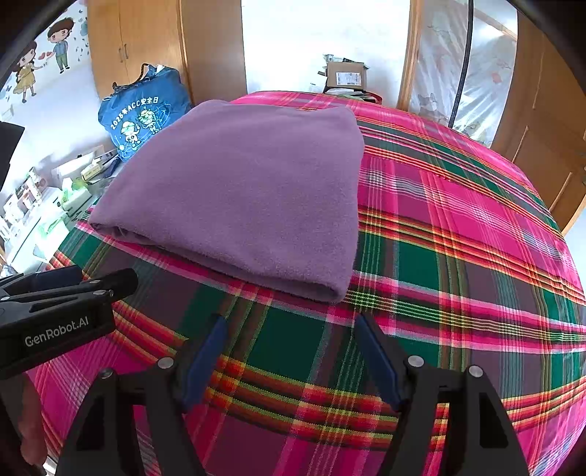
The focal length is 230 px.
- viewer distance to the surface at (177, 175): 145 mm
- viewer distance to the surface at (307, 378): 106 mm
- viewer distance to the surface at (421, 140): 293 mm
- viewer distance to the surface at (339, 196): 130 mm
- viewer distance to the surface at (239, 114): 204 mm
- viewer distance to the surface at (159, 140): 175 mm
